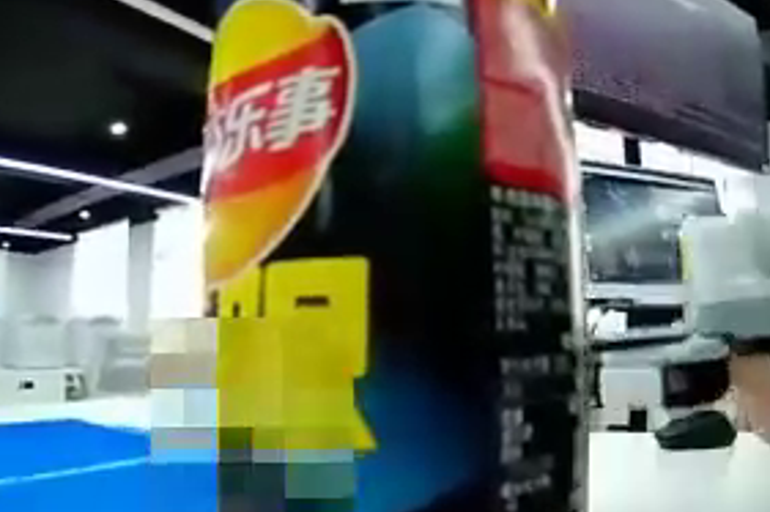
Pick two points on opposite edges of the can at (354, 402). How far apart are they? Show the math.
Actual size ~ 5.0 cm
Edge pixels: (219, 408), (581, 394)
Size in the image = sqrt((581 - 219)**2 + (408 - 394)**2) = 362 px
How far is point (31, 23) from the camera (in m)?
2.74
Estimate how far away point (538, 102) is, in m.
0.08
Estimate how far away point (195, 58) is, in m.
3.59
